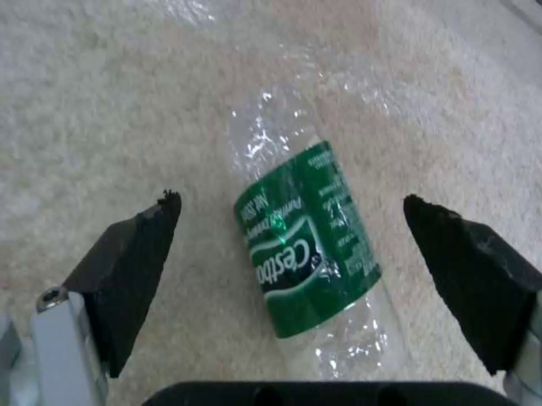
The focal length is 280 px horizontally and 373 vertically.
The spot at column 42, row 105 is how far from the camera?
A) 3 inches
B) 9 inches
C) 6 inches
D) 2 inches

C)

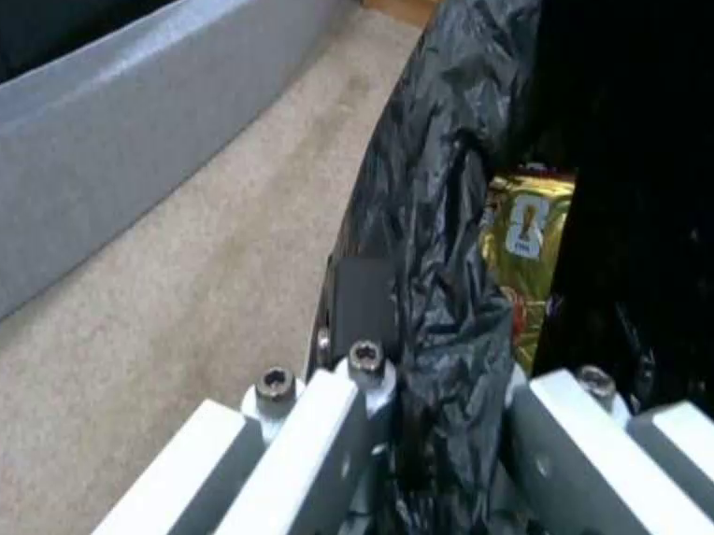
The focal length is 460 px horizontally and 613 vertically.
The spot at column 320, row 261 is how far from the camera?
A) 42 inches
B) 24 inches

B)

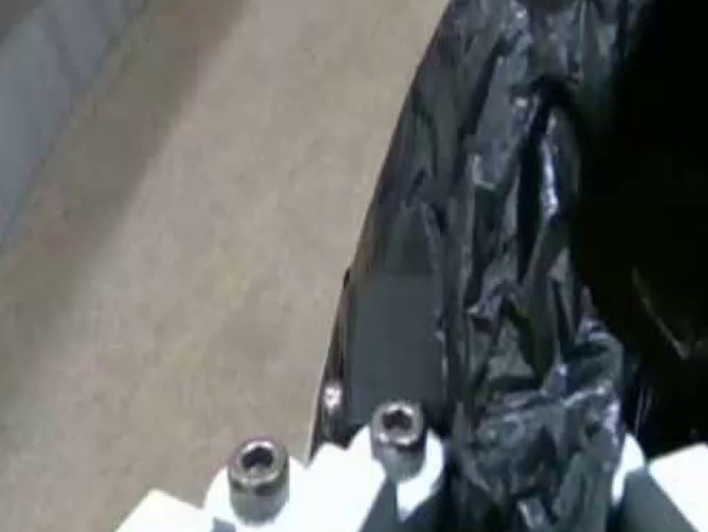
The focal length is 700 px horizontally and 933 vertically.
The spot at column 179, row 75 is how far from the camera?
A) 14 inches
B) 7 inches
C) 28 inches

C)

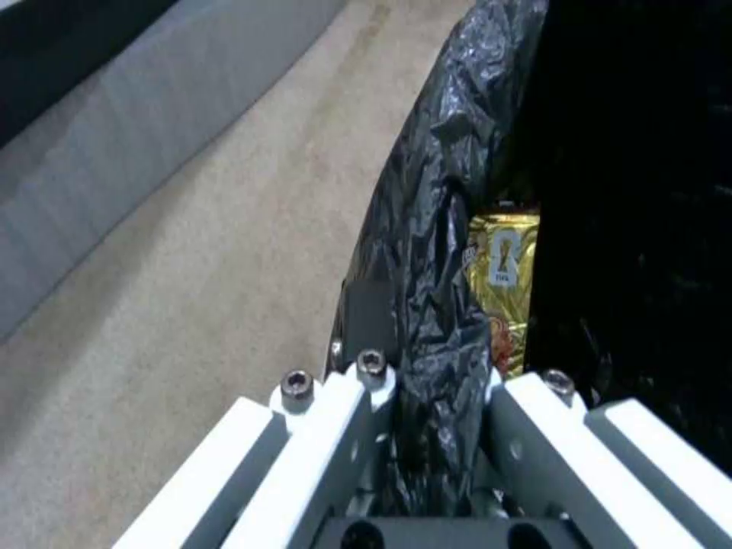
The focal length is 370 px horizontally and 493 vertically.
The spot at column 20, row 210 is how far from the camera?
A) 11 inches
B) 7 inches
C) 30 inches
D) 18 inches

D)

